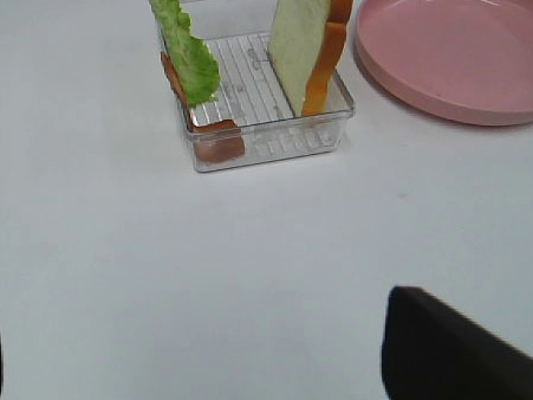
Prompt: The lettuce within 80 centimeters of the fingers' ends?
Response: Yes

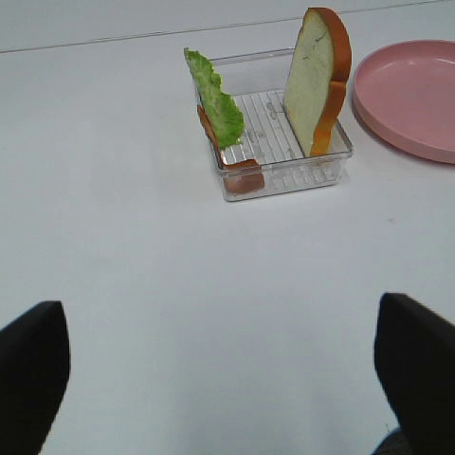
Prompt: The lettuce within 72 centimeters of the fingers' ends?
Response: Yes

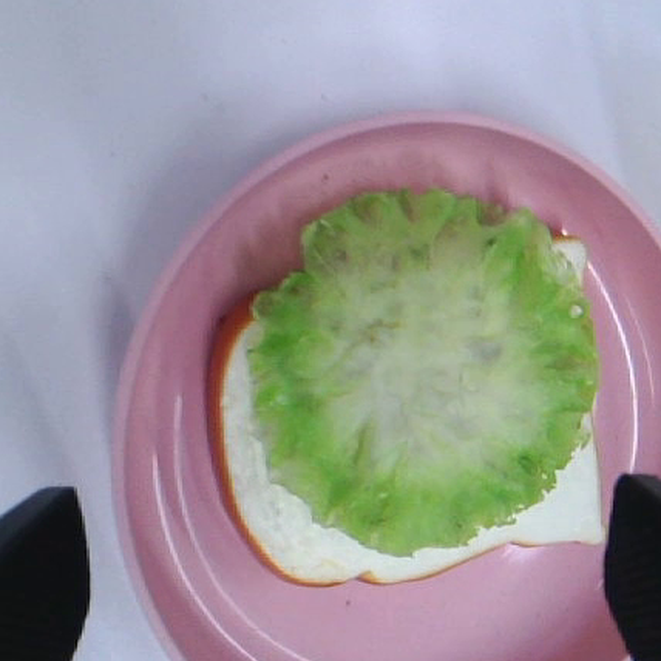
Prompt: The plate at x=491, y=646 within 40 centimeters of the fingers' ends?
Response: Yes

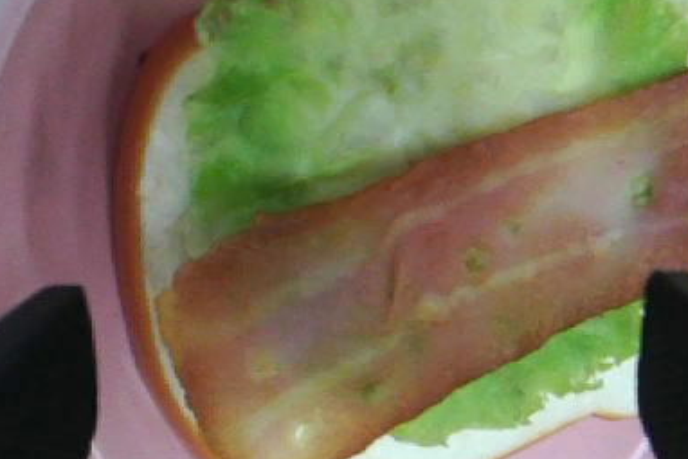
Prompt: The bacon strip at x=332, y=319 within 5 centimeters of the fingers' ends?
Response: Yes

